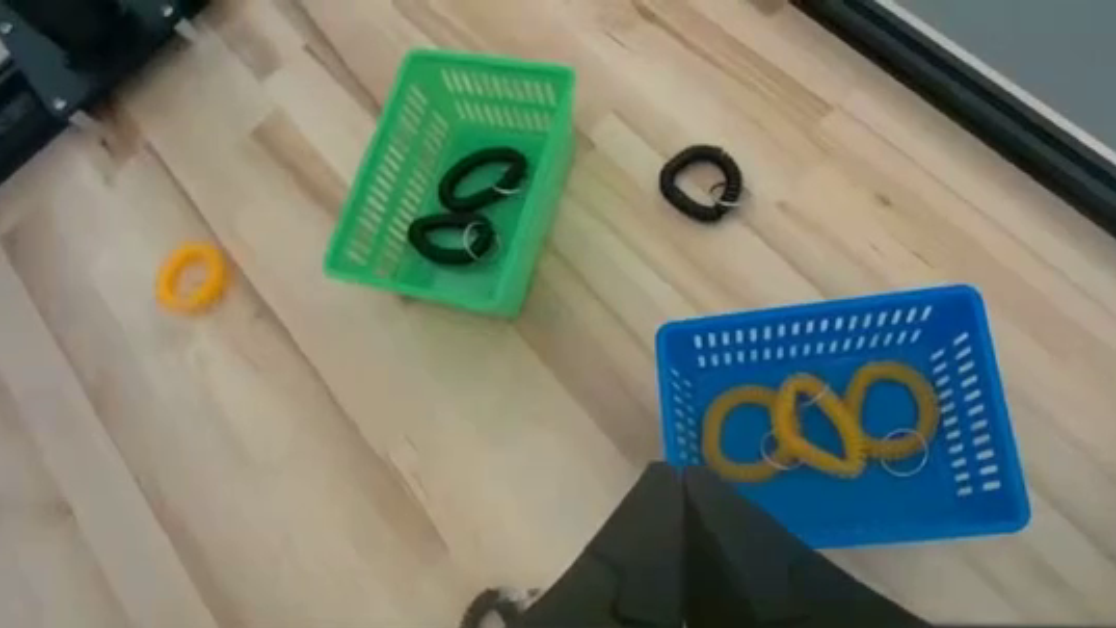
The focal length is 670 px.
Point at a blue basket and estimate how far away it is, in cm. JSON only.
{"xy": [919, 329], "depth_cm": 34.5}
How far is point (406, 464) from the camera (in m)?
0.406
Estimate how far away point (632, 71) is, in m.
0.445
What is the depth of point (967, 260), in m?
0.375
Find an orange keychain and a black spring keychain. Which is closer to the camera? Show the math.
Orange keychain: at (198, 252), depth ≈ 47.3 cm
Black spring keychain: at (701, 154), depth ≈ 41.5 cm
Compare the depths: 41.5 < 47.3
Closer: black spring keychain
